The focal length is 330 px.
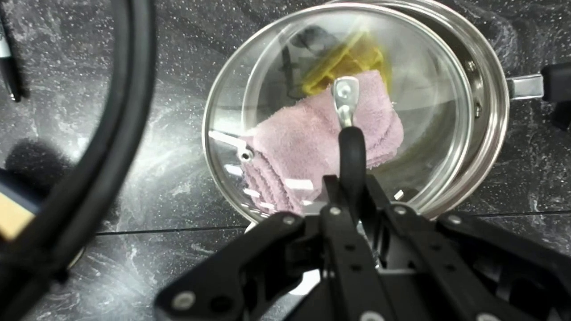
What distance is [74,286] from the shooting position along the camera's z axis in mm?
519

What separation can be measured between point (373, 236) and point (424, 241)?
0.136ft

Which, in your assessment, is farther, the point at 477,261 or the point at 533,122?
the point at 533,122

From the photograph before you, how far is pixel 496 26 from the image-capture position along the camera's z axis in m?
0.28

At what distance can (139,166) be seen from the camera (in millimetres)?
395

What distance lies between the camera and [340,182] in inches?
6.11

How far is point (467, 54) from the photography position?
0.604ft

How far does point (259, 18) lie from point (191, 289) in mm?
268

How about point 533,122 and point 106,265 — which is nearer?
point 533,122

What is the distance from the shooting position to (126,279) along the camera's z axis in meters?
0.49

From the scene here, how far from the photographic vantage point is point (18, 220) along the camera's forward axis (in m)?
0.44

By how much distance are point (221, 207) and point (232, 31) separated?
0.20 m

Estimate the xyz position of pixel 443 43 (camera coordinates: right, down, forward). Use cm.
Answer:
(8.6, -6.6, 18.2)

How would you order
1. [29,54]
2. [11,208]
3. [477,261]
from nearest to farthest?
[477,261], [29,54], [11,208]

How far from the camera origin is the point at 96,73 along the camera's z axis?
0.35 meters

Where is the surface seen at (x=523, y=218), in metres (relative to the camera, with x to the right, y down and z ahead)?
(0.251, 0.061, 0.349)

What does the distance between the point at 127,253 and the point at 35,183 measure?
5.94 inches

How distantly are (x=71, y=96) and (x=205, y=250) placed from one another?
245mm

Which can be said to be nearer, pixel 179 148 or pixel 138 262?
pixel 179 148

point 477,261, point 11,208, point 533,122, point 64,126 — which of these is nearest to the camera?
point 477,261

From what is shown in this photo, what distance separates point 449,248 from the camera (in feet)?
0.32

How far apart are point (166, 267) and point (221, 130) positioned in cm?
33.5

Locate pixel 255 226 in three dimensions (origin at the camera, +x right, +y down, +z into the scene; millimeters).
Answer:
(-11, 23, 116)
